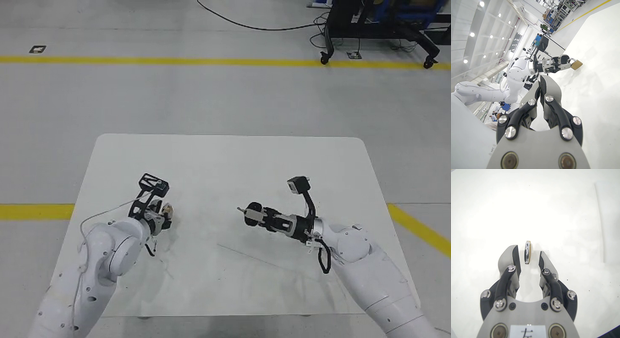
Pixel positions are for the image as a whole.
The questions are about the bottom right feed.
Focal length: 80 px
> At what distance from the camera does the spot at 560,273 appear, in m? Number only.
0.181
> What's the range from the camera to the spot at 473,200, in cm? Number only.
17.9
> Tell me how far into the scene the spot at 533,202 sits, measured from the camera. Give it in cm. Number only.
18.0
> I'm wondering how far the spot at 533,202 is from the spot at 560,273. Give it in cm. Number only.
18.1
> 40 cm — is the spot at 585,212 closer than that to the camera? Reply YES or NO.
YES
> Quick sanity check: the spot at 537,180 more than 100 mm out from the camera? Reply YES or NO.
YES
